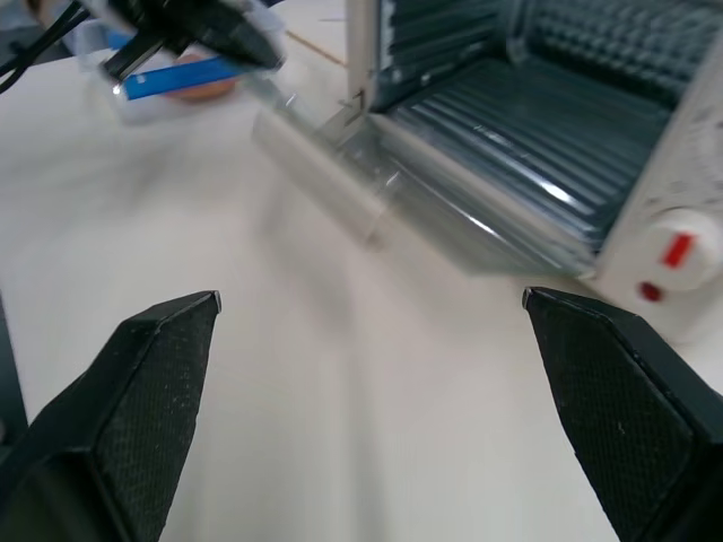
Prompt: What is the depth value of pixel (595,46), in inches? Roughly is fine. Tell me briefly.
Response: From the viewpoint of this photo, pixel (595,46) is 15in away.

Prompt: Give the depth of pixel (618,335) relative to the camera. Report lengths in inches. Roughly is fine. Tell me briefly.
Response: From the viewpoint of this photo, pixel (618,335) is 3in away.

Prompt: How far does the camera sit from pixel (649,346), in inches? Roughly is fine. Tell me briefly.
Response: The range from the camera to pixel (649,346) is 3in.

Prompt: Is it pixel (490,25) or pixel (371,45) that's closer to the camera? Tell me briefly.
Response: Of pixel (490,25) and pixel (371,45), the shallower in depth is pixel (371,45).

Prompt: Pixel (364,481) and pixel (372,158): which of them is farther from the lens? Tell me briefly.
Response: Comparing pixel (372,158) and pixel (364,481), the more distant object is pixel (372,158).

